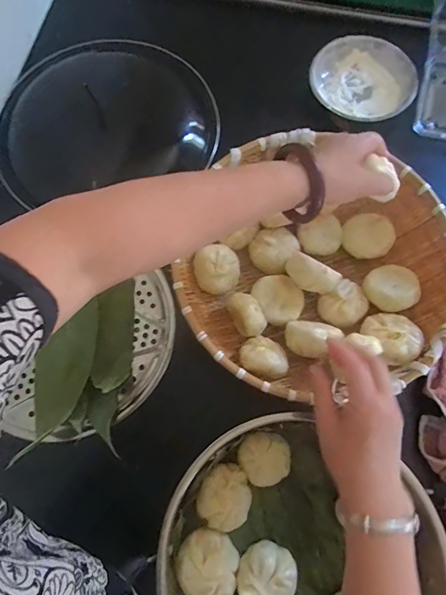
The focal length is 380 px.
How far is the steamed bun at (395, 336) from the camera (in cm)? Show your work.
Edge pixels: (373, 314), (413, 360)
Real span ≈ 7.9 cm
Apparent span = √((413 − 373)² + (360 − 314)²) = 61 px
Depth = focal length × real span / apparent span = 380 × 7.9 / 61 = 49.2 cm
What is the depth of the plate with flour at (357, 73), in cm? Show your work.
Edge pixels: (308, 79), (418, 80)
Real span ≈ 19.1 cm
Apparent span = √((418 − 308)² + (80 − 79)²) = 110 px
Depth = focal length × real span / apparent span = 380 × 19.1 / 110 = 66.0 cm
